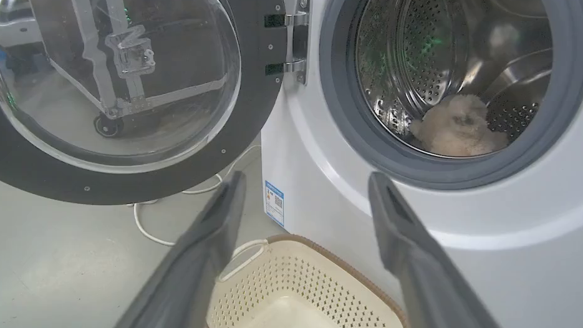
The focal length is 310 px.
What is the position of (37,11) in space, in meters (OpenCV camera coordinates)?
(-0.266, -0.160, 0.313)

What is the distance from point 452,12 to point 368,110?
33.1 cm

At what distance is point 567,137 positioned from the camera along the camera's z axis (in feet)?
0.962

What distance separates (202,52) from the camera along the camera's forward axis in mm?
370

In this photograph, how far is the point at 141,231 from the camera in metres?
0.792

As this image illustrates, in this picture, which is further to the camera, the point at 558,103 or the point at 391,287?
the point at 391,287

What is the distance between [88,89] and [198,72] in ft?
0.415

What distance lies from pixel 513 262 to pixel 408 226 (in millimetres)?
382

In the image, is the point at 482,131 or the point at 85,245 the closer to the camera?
the point at 482,131

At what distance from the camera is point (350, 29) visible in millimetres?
479

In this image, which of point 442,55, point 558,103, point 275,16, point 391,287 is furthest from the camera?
point 442,55

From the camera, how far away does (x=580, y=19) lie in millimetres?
253

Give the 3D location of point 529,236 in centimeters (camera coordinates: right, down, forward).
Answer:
(27.9, 8.4, 34.3)

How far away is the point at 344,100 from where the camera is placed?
0.514m

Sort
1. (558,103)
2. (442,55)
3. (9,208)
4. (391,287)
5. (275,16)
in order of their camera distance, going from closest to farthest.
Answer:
1. (558,103)
2. (275,16)
3. (391,287)
4. (442,55)
5. (9,208)

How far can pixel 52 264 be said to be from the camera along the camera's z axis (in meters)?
0.703

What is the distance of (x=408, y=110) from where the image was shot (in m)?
0.745

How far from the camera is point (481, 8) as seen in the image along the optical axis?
0.618 metres

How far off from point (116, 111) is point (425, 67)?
2.205 feet

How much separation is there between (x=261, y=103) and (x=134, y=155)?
0.696 ft

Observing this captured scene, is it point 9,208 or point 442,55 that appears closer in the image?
point 442,55

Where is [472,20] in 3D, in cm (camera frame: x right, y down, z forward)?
(39.0, -30.9, 63.4)

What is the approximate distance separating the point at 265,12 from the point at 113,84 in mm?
230
